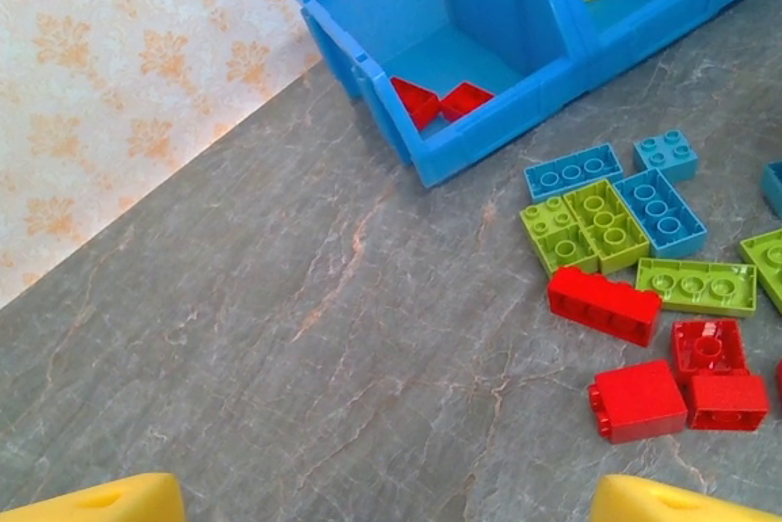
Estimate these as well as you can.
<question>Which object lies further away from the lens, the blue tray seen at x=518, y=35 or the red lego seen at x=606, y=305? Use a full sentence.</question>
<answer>Depth comparison of the blue tray seen at x=518, y=35 and the red lego seen at x=606, y=305: the farther is the blue tray.</answer>
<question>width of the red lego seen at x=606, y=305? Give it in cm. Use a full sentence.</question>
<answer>Edge to edge, the red lego seen at x=606, y=305 spans 3.2 cm.</answer>
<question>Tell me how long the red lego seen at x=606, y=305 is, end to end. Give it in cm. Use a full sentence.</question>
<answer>From one end to the other, the red lego seen at x=606, y=305 is roughly 6.4 cm.</answer>
